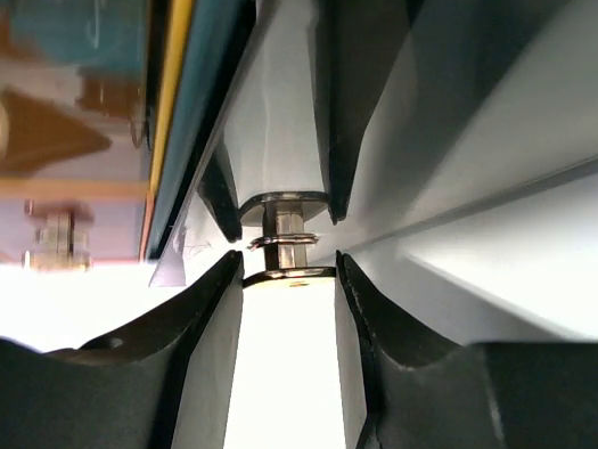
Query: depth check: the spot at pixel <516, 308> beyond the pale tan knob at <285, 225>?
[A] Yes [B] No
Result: B
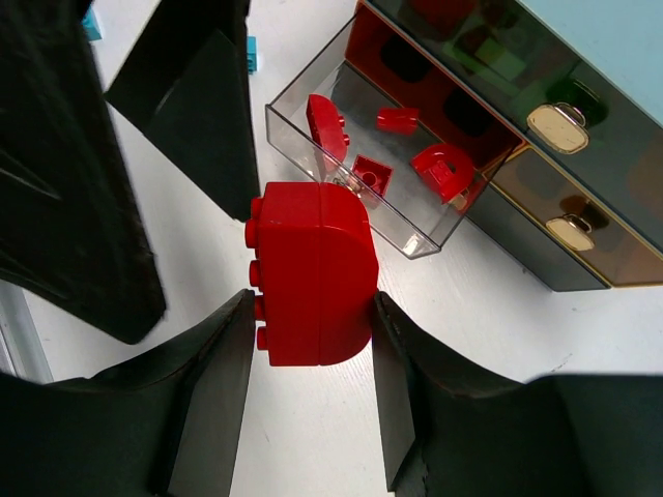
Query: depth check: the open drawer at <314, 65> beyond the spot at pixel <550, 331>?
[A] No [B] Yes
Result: A
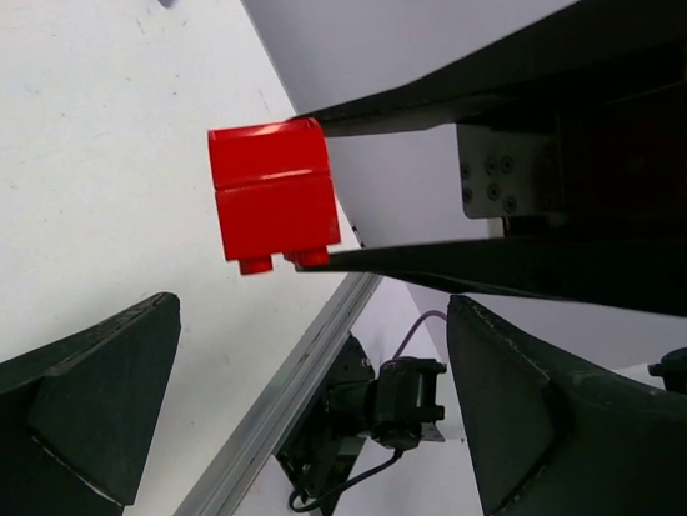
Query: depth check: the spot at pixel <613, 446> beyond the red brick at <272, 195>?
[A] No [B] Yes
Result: A
